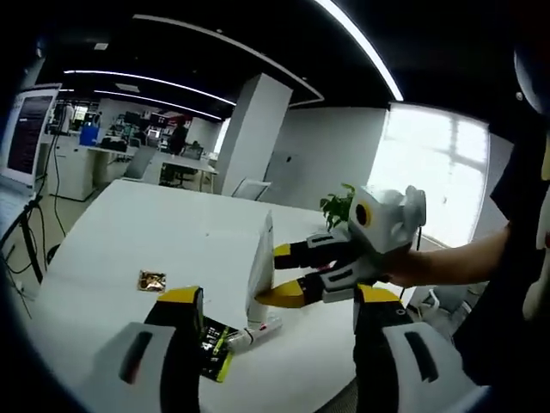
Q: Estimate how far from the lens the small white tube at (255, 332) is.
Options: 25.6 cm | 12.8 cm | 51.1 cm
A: 25.6 cm
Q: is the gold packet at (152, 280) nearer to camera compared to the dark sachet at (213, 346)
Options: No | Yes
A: No
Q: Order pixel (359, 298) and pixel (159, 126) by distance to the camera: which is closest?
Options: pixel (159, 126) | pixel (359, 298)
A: pixel (359, 298)
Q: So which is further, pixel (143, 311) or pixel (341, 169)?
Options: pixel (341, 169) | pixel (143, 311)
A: pixel (341, 169)
